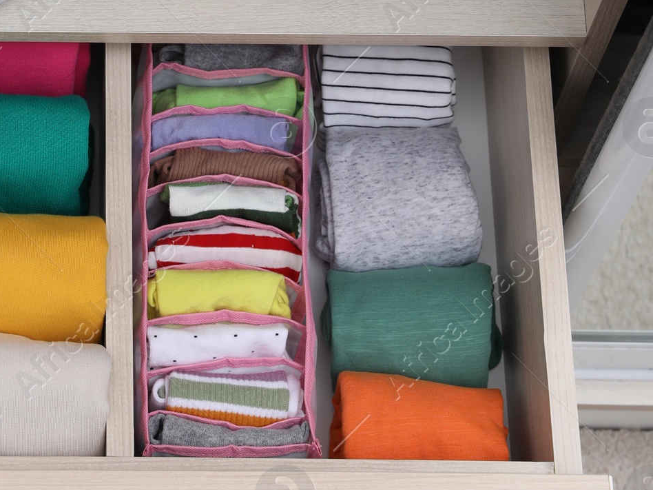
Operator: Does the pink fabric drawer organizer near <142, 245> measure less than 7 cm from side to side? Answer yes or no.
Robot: no
